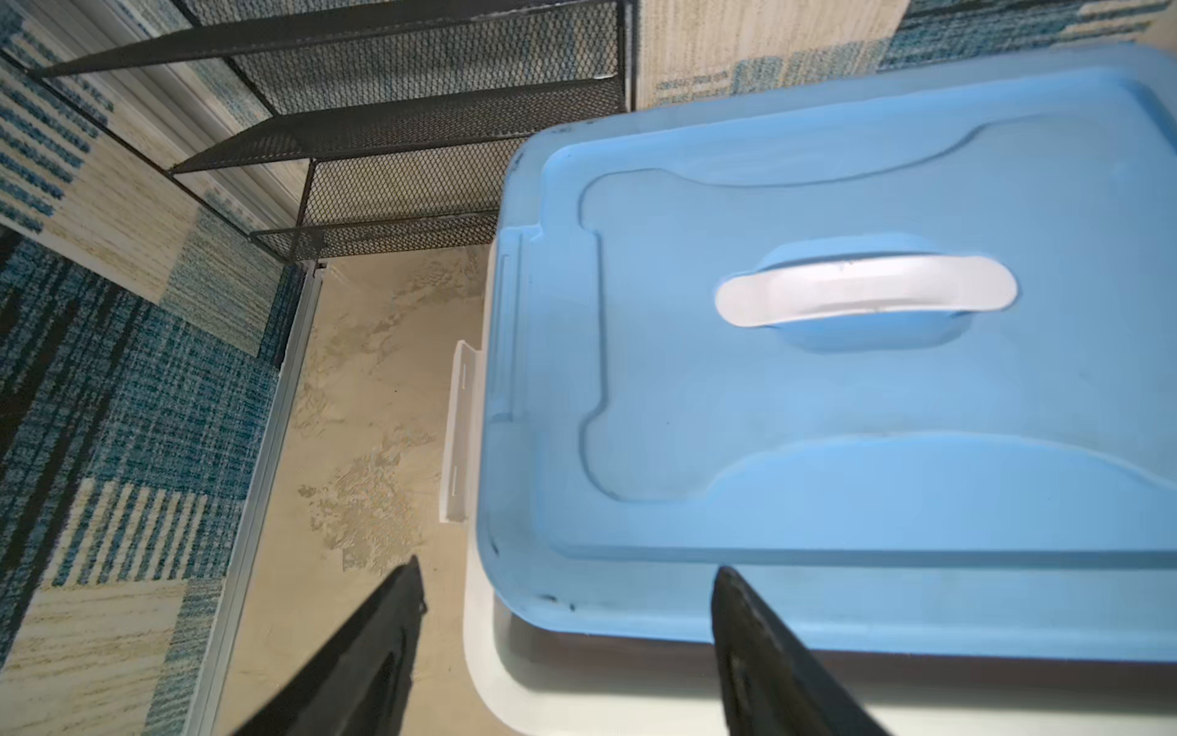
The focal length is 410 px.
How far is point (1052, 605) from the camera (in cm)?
13.4
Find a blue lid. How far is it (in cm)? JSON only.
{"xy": [921, 466], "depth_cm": 15.7}
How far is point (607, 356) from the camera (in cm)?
19.2
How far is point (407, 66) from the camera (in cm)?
36.7
